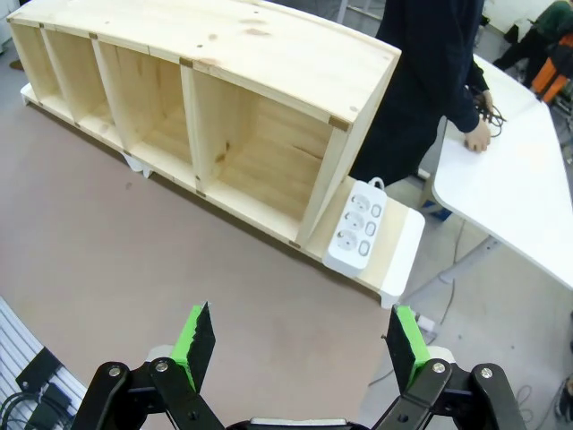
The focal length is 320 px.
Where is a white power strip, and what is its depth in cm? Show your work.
Location: (358, 224)
Opposite edges: (340, 217), (377, 233)
Size in the image = √((377 − 340)² + (233 − 217)²) = 40 px
Actual size ≈ 7.0 cm
Depth = focal length × actual size ÷ size in the image = 320 × 7.0 ÷ 40 = 56.0 cm
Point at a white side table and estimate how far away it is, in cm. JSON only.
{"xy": [528, 197], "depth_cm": 83.1}
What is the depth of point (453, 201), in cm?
76.1
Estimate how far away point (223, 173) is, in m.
0.584
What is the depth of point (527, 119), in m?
1.109
